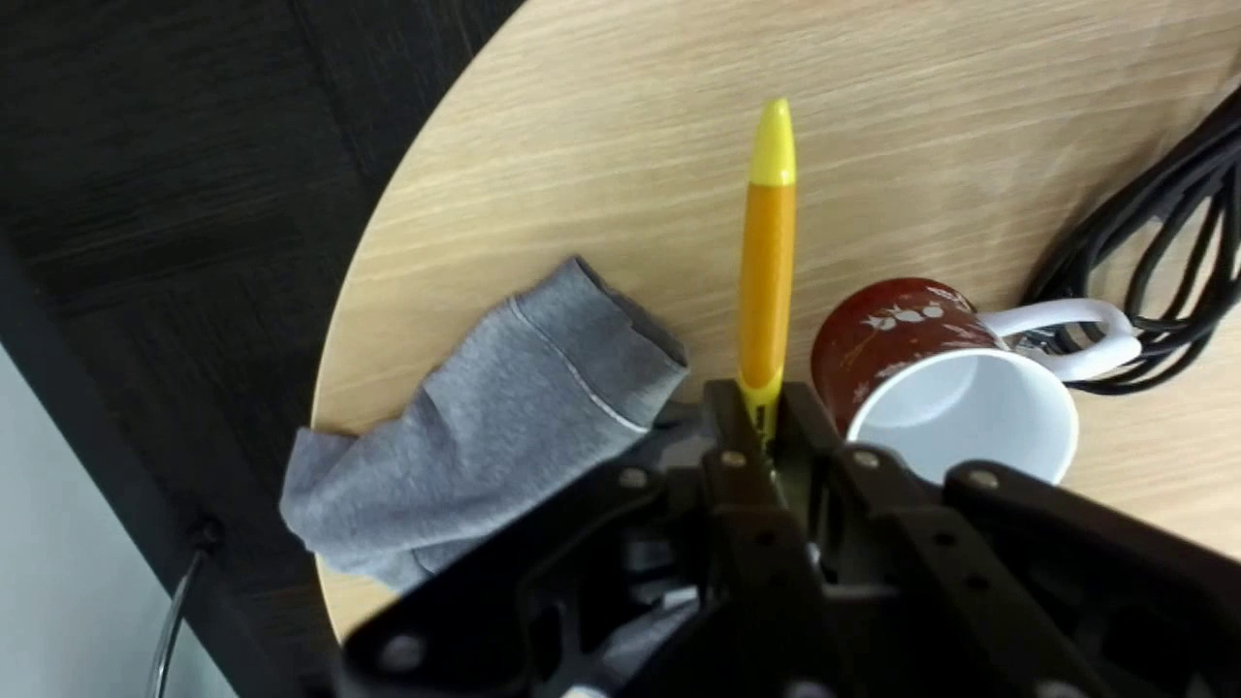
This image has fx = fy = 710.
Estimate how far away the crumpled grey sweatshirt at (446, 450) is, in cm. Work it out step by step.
True size ≈ 22.5 cm
Opposite edges: (304, 543), (652, 318)
Apparent size = sqrt((652 - 304)^2 + (543 - 318)^2) = 414 px
Distance = focal length * true size / apparent size = 710 * 22.5 / 414 = 38.6 cm
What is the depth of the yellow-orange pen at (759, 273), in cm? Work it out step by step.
True size ≈ 1.1 cm
Opposite edges: (740, 272), (791, 275)
Apparent size = sqrt((791 - 740)^2 + (275 - 272)^2) = 51 px
Distance = focal length * true size / apparent size = 710 * 1.1 / 51 = 15.3 cm
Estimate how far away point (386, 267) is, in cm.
37.3
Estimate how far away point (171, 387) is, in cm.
120.5
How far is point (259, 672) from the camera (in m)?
1.496
